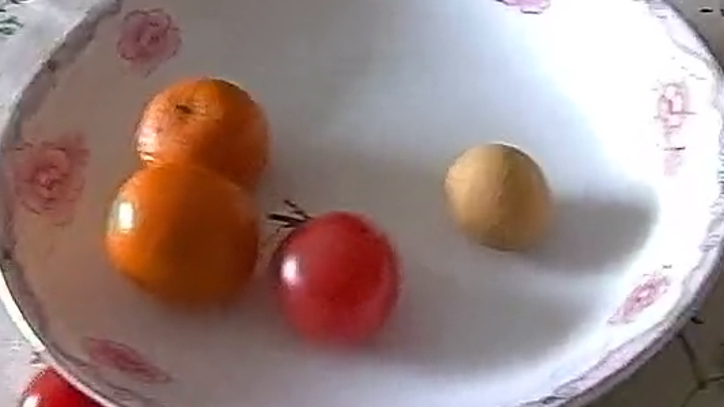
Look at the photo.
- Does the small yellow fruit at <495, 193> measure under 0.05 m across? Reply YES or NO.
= YES.
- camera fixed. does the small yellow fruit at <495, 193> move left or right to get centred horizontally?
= left
